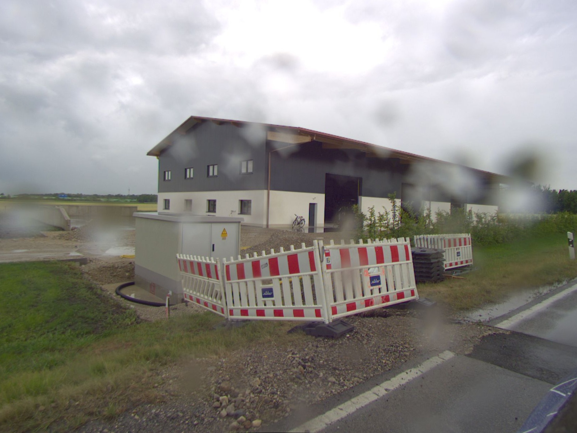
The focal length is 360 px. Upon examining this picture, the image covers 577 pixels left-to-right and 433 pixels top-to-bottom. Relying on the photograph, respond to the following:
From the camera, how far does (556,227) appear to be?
90.9 feet

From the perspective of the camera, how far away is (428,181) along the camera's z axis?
48.2 meters

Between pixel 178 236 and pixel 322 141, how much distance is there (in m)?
26.6

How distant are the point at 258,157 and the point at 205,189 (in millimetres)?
9213

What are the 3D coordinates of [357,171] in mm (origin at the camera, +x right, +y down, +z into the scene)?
(7179, -4522, 37769)

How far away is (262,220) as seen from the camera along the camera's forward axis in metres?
29.6

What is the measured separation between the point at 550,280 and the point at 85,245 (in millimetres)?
17072

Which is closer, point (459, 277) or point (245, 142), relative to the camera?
point (459, 277)

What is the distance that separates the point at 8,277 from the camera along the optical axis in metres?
8.70

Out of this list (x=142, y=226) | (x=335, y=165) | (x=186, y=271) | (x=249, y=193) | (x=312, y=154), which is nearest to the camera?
(x=186, y=271)

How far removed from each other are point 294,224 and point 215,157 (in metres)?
10.6

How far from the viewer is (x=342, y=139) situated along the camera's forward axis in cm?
2777

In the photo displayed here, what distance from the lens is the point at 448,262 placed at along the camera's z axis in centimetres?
1063

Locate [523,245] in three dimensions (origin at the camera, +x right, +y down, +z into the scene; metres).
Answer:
(12.53, 1.46, 19.72)

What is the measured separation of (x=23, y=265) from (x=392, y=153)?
108 ft

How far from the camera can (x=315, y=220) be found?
112ft

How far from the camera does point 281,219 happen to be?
30.8m

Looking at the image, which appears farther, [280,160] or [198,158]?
[198,158]

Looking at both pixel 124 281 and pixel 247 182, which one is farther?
pixel 247 182

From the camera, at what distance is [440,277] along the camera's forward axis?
381 inches

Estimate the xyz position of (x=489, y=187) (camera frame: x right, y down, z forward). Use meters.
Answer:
(34.81, -4.88, 63.43)

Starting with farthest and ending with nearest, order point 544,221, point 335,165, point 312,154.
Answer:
point 335,165 → point 312,154 → point 544,221

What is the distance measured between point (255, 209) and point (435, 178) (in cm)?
3031
